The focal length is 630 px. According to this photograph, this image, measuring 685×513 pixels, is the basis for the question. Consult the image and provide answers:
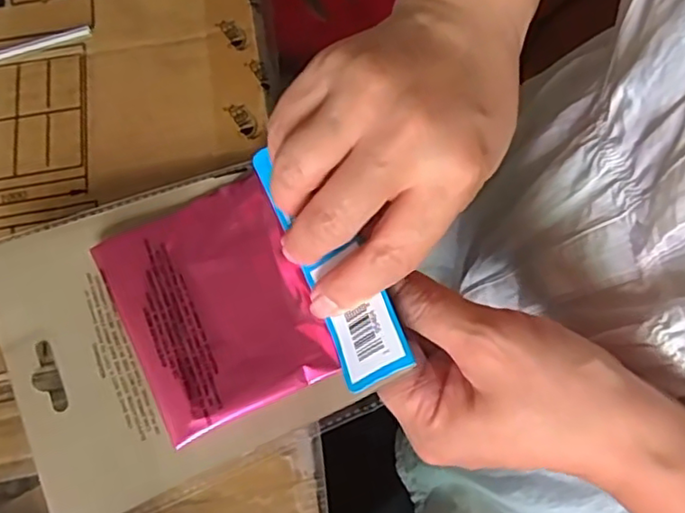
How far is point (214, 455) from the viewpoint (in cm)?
25.0

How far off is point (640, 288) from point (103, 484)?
0.748 ft

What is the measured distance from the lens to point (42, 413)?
0.824 feet

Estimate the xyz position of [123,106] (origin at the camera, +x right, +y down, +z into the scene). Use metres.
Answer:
(-0.104, -0.073, 0.309)

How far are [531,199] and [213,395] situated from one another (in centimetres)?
18.3

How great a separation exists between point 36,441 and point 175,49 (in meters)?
0.189

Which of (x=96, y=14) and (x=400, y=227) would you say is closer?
(x=400, y=227)

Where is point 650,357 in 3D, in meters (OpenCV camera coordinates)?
(0.129, 0.042, 0.257)

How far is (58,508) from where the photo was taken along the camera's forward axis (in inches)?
9.57

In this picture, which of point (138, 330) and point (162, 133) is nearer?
point (138, 330)

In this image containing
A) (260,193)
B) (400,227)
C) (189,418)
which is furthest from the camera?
(260,193)

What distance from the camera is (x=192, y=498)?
245mm

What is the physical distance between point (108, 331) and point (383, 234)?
0.372 feet

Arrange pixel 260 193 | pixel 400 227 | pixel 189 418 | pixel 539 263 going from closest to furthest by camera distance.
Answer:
1. pixel 400 227
2. pixel 189 418
3. pixel 260 193
4. pixel 539 263

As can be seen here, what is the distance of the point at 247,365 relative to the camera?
9.96 inches

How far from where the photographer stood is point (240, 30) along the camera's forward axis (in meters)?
0.320

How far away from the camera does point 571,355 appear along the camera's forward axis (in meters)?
0.225

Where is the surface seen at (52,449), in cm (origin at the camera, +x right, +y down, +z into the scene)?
(-10.7, 7.1, 24.8)

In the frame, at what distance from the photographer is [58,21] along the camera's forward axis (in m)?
0.327

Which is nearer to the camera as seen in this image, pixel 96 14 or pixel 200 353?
pixel 200 353

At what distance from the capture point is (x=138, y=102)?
309 millimetres

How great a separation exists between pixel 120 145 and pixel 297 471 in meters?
0.168

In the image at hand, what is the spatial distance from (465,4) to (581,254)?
131mm
